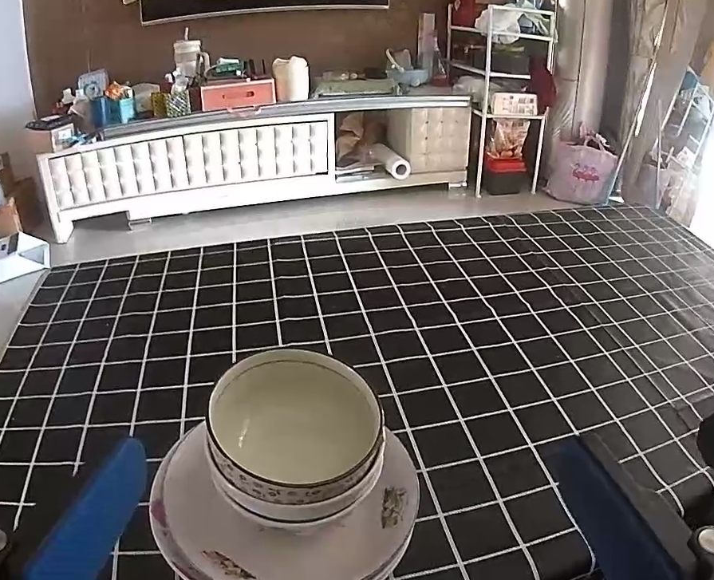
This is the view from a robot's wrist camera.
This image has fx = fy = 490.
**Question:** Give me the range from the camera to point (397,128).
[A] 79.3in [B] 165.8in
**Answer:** [A]

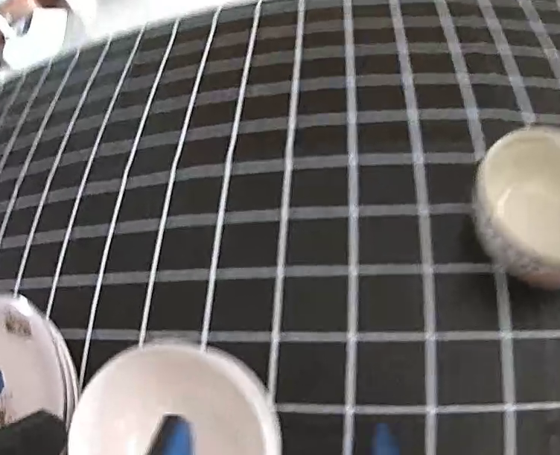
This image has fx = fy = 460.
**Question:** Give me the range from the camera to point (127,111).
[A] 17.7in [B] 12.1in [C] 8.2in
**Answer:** [A]

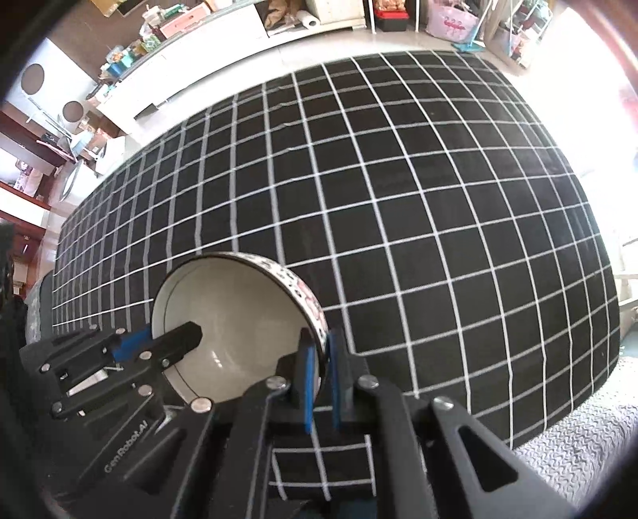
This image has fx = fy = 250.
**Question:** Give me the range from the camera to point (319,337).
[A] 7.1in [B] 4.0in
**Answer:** [B]

